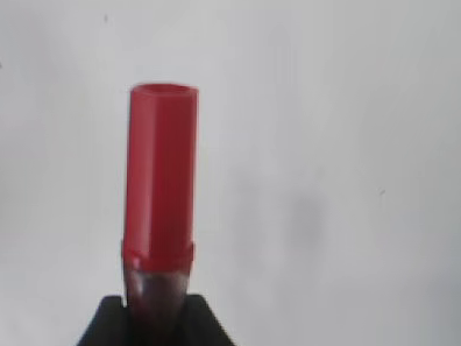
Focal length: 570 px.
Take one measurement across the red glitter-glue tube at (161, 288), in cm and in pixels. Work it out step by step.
Real size: about 1.1 cm
Edge pixels: (126, 288), (186, 289)
Apparent size = sqrt((186 - 126)^2 + (289 - 288)^2) = 60 px
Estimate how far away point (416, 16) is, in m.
0.20
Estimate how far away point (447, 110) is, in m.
0.20
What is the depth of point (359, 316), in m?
0.22
